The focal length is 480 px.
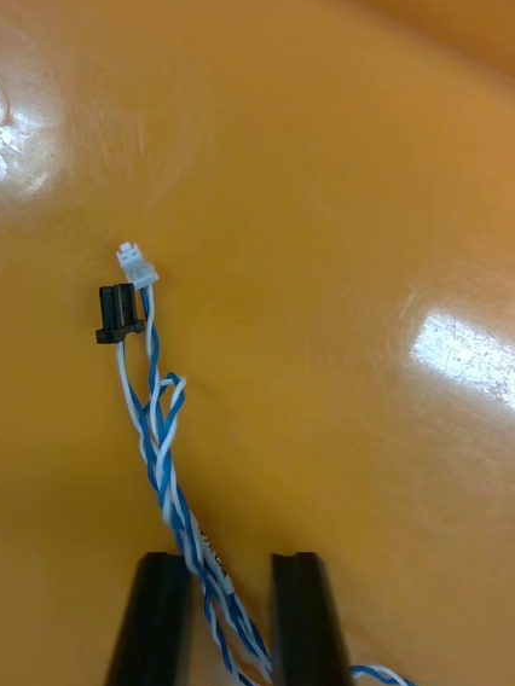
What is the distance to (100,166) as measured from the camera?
9.7cm

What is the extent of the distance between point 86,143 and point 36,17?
0.027 m

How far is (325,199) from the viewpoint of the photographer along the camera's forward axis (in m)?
0.101

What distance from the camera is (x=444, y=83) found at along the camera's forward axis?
10.2 centimetres

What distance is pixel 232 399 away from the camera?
0.103m

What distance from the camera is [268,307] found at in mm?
102

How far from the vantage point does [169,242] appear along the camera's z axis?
0.100 metres

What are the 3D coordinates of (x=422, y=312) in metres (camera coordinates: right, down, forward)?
(0.036, -0.007, 0.105)

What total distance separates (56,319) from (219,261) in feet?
0.120

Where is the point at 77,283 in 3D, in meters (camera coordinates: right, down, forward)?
(-0.038, -0.013, 0.099)

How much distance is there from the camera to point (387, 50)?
0.100 metres

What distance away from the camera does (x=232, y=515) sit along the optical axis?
0.345 ft

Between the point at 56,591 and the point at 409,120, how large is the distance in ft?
0.420

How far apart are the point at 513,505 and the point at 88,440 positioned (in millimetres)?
95

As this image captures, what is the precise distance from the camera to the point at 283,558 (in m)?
0.104

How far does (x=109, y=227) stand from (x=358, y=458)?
73mm

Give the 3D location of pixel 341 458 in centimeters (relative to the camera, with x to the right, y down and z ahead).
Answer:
(1.8, 2.5, 10.6)

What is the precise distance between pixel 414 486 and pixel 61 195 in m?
0.099
